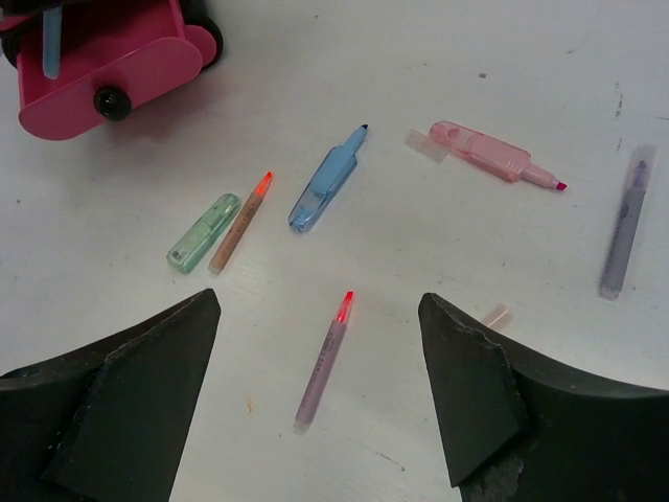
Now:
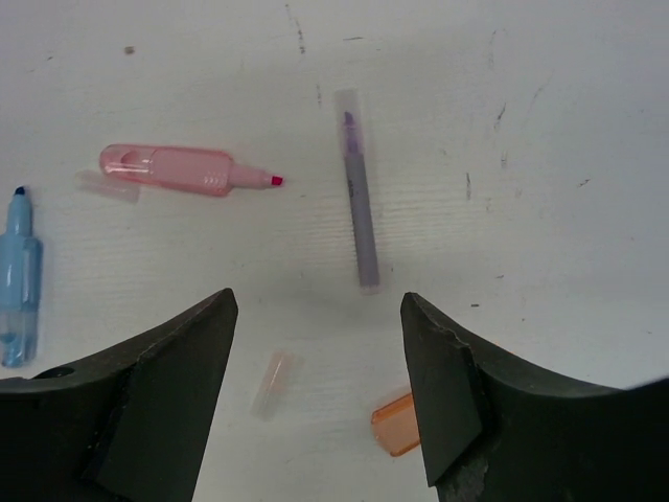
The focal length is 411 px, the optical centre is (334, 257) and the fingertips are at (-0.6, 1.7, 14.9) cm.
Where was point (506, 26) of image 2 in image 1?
out of view
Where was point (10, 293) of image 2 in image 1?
[324, 181]
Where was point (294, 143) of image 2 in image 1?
[584, 168]
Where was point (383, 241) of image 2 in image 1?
[635, 265]
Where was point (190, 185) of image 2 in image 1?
[490, 166]
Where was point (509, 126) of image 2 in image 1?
out of view
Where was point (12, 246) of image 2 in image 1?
[341, 154]
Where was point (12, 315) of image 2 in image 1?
[315, 196]
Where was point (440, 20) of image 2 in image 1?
out of view
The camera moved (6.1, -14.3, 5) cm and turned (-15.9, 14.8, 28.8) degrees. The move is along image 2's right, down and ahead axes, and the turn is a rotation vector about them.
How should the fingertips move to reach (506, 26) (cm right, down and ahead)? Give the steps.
In image 1: out of view, so can't triangulate
Depth by eye: about 23.4 cm
Right of the camera: about 9.9 cm
Down from the camera: about -13.3 cm
From the fingertips = (right, down, depth) - fingertips = (9.9, -13.3, 23.4) - (-0.6, 1.7, 14.9) = (10.5, -15.0, 8.5) cm
Between the fingers? no
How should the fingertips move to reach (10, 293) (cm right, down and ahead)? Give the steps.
In image 1: (324, 181)
Lens distortion: small
Without the rotation = (324, 181) rotated by (15.9, -14.8, -28.8) degrees = (139, 96)
Parallax in y = 96 - 293 = -197 px
Pixels from centre = 96 - 257 = -161 px
Depth = (focal length * move down - pixels from centre * move ahead) / parallax = (411 * (-14.3) - (-161) * 5) / (-197) = (-5877.3 - (-805)) / (-197) = -5072.3 / (-197) = 25.7 cm
Right of the camera: about -20.6 cm
Down from the camera: about 2.3 cm
From the fingertips = (right, down, depth) - fingertips = (-20.6, 2.3, 25.7) - (-0.6, 1.7, 14.9) = (-20.0, 0.6, 10.8) cm
Between the fingers? no
